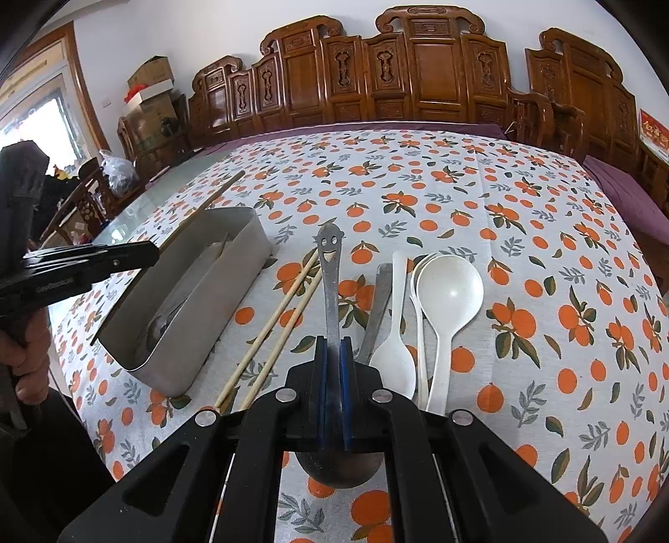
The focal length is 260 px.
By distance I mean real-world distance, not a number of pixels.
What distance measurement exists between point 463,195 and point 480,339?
0.715 ft

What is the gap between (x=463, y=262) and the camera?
0.191 metres

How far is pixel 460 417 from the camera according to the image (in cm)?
6.4

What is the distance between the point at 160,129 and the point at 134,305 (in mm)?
1965

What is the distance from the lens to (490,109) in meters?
0.801

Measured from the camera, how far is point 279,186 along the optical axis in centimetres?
41.9

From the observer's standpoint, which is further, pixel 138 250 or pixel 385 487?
pixel 138 250

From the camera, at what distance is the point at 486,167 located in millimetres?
355

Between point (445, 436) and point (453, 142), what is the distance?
1.855 ft

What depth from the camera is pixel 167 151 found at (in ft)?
4.751

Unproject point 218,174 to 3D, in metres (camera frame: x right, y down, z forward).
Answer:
(-0.293, -0.274, 0.573)

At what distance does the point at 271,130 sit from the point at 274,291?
147.1 centimetres

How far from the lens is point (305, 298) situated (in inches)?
9.07

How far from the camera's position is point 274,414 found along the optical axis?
6.9 cm

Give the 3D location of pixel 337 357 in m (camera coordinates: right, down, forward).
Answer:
(0.002, 0.036, 0.118)

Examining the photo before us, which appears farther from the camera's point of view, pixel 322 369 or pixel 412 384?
pixel 412 384

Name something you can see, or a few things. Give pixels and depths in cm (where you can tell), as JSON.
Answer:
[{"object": "orange-print cloth", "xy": [523, 234], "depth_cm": 23.4}, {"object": "tray", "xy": [218, 293], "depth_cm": 21.4}, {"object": "smiley-face handle", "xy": [330, 259]}]

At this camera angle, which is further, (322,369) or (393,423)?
(322,369)
